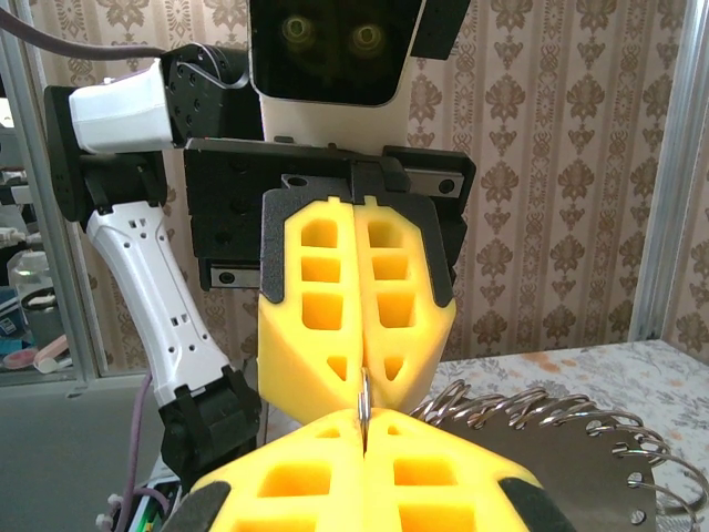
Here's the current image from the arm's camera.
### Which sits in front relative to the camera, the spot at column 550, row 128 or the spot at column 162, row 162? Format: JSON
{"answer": "spot at column 162, row 162"}

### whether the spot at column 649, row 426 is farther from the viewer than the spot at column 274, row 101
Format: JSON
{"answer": true}

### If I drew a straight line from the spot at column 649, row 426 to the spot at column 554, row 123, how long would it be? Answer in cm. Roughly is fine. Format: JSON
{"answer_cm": 48}

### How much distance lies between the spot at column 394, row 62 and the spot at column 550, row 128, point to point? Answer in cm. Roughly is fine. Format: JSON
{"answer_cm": 70}

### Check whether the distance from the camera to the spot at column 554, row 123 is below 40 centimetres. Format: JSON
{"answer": false}

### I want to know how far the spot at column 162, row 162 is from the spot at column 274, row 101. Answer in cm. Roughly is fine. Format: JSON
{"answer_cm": 32}

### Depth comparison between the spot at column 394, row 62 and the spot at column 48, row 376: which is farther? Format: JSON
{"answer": "spot at column 48, row 376"}

